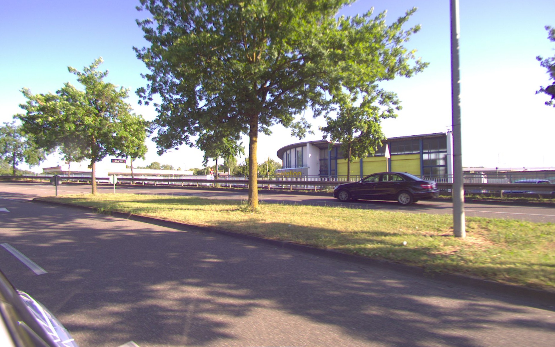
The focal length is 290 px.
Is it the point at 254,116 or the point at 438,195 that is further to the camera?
the point at 438,195

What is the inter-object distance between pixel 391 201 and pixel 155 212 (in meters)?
10.8

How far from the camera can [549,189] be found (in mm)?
12245

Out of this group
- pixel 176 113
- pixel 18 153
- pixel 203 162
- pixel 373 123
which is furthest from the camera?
pixel 18 153

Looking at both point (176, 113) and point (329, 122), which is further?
point (329, 122)

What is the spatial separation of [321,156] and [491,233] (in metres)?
30.4

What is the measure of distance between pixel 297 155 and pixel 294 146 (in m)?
1.28

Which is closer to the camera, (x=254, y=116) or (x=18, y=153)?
(x=254, y=116)

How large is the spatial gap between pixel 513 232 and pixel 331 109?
16.8 ft

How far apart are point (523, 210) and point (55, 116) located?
21.1 metres

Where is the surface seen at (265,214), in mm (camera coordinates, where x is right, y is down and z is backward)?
(-256, 1276, -9089)

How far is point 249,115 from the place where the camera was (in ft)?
36.1

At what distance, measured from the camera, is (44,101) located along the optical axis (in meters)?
15.3

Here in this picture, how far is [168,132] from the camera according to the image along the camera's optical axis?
1076 centimetres

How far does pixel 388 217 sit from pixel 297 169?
26.4m

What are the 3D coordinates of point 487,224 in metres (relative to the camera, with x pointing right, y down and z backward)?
(5.17, 1.22, -6.95)

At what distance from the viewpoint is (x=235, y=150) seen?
25343 millimetres

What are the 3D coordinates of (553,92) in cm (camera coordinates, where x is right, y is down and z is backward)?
(1189, -327, -1223)

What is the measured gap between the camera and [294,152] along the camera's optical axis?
120 ft

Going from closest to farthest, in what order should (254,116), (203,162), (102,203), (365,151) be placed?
(254,116) < (102,203) < (365,151) < (203,162)

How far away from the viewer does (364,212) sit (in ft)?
30.4

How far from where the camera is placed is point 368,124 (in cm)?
1717

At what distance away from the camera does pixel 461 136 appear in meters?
5.89
